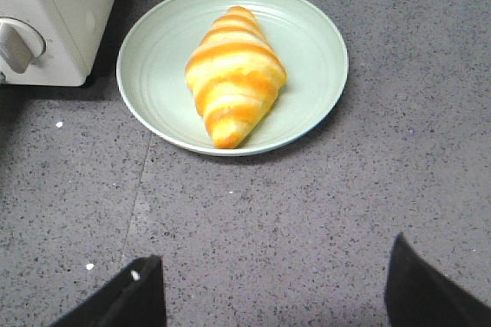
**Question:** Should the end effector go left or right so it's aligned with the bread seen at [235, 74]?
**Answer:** left

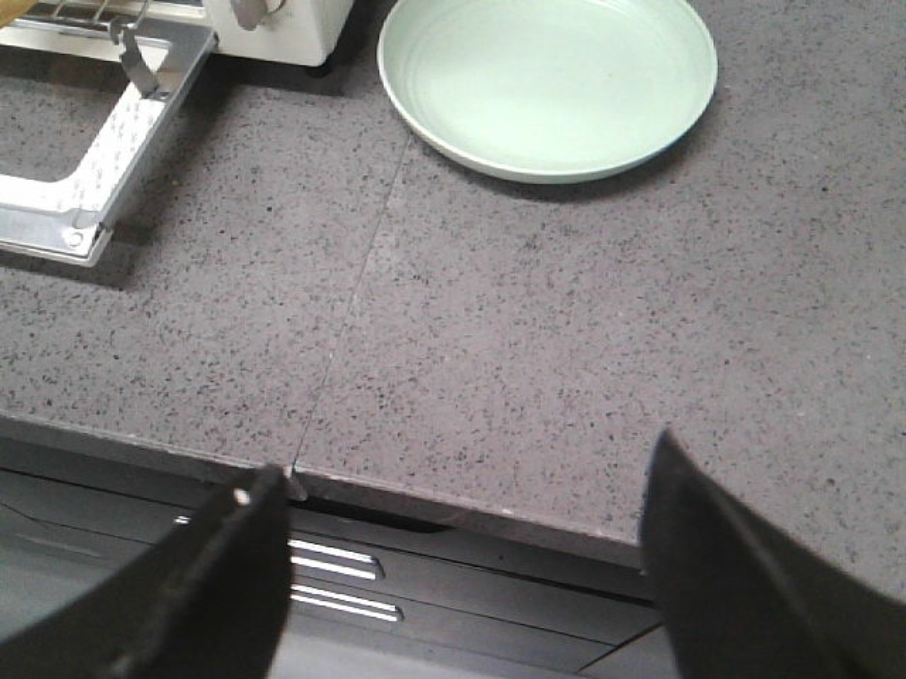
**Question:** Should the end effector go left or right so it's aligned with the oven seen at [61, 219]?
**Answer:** left

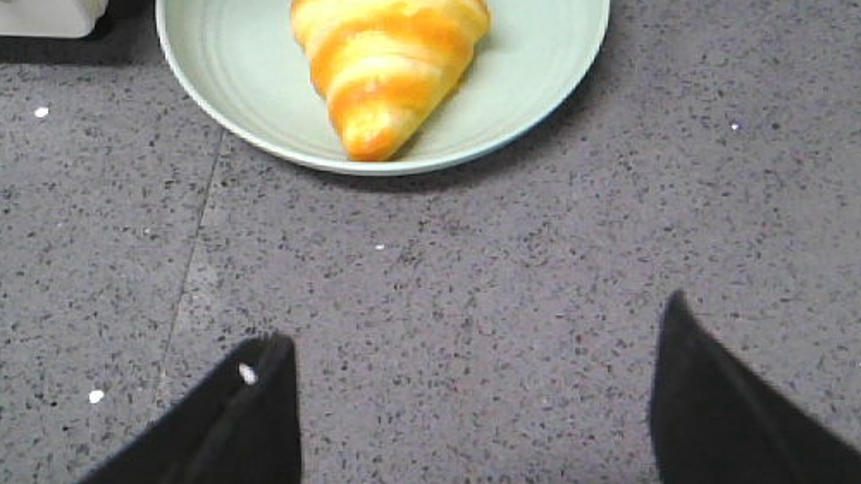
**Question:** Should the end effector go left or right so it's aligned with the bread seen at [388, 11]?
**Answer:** left

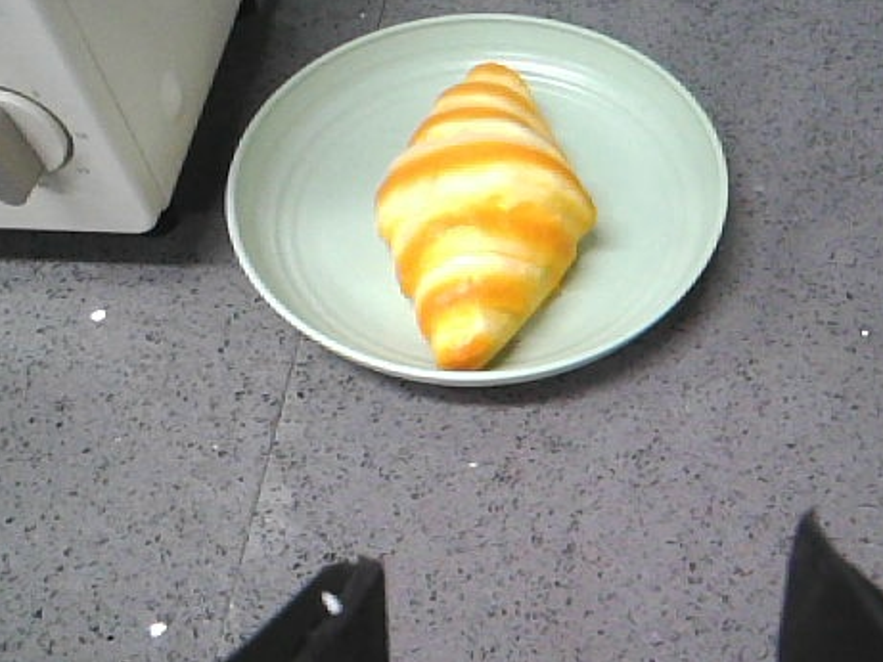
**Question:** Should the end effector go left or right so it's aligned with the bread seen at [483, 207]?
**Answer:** left

